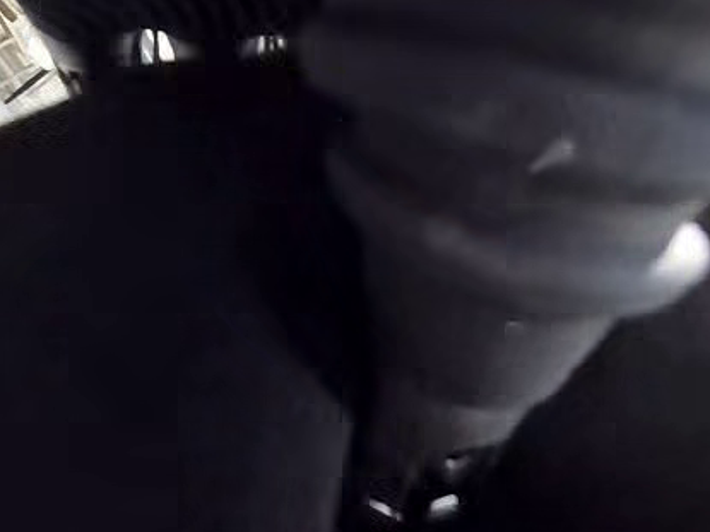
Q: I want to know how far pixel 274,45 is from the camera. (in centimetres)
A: It's 6.7 cm away.
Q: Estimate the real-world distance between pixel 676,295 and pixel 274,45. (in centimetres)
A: Roughly 5.4 cm in a straight line.
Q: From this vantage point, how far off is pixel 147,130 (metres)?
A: About 0.062 m.
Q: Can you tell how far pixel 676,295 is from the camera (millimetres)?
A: 56 mm.
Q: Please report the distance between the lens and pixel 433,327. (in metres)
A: I'd estimate 0.063 m.
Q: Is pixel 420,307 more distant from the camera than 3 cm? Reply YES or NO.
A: YES
